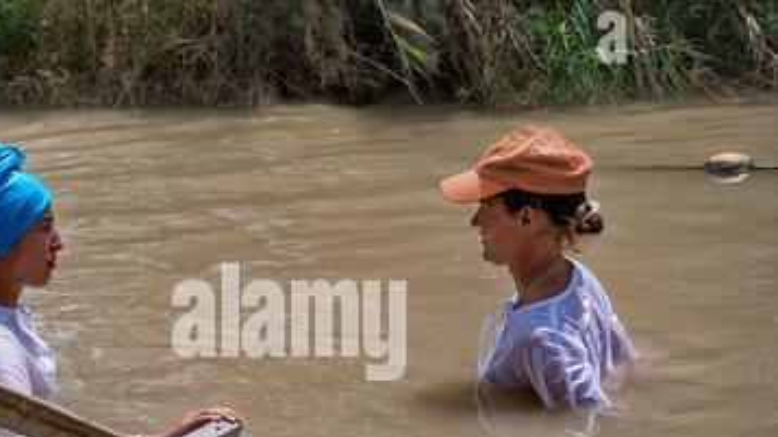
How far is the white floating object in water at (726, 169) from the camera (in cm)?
1327.2
